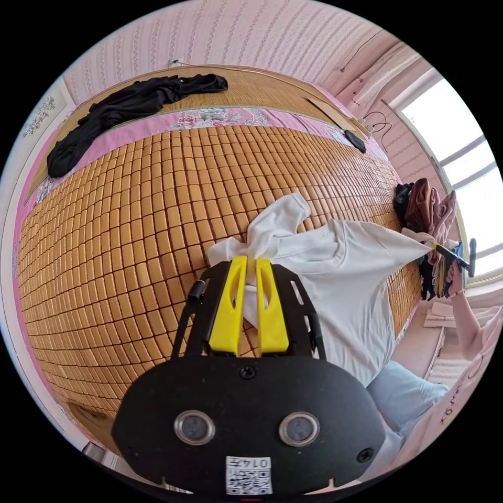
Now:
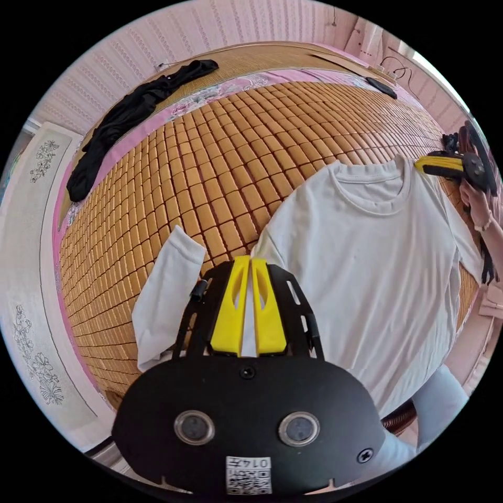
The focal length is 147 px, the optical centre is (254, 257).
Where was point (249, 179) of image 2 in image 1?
[242, 208]
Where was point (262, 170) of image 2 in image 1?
[252, 203]
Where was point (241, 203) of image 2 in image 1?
[235, 225]
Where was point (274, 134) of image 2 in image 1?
[264, 175]
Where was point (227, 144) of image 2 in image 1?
[227, 172]
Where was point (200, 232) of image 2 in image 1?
[199, 243]
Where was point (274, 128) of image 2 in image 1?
[265, 169]
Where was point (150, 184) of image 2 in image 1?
[150, 187]
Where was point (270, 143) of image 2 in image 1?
[261, 182]
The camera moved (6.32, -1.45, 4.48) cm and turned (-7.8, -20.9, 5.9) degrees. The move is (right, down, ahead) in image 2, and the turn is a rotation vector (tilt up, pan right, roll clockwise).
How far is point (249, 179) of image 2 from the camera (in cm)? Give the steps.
Same point in image 1: (242, 208)
Lens distortion: too large to triangulate
Depth by eye ~ 18.3 cm
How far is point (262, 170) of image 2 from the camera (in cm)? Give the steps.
Same point in image 1: (252, 203)
Lens distortion: too large to triangulate
Depth by eye ~ 18.2 cm
